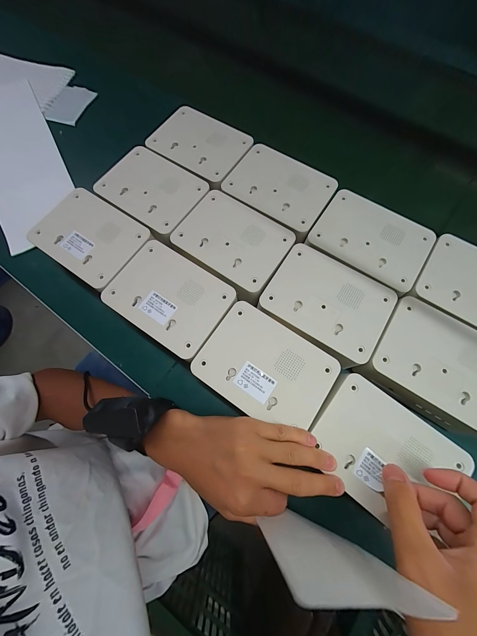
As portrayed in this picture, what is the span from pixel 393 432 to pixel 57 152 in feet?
2.191

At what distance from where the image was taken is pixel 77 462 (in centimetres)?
27.7

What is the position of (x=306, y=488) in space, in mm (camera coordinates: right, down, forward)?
(58, 147, 197)

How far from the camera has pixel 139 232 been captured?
0.983 feet

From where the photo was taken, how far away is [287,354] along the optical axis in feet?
0.836

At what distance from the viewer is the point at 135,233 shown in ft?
0.978

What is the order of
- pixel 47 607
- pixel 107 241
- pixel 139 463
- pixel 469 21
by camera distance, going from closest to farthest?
pixel 47 607, pixel 107 241, pixel 139 463, pixel 469 21

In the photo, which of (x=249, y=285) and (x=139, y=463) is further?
(x=139, y=463)

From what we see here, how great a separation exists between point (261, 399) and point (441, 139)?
0.709 m

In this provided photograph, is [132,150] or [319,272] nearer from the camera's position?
[319,272]

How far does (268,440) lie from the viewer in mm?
211

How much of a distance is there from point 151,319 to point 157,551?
0.346 m

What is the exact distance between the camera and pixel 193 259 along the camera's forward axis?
0.941ft

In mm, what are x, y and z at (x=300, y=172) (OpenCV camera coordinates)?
(87, -202, 319)

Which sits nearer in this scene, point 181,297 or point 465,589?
point 465,589

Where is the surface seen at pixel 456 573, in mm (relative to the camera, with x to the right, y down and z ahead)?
(139, 164, 147)

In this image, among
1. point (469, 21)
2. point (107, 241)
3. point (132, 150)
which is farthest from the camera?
point (469, 21)

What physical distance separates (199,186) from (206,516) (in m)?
0.510

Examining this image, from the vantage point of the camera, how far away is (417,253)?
28.8cm

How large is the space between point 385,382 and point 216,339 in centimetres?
20.7

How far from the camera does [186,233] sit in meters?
0.298

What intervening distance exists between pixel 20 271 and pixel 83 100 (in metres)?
0.337

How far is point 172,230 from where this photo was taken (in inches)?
11.73
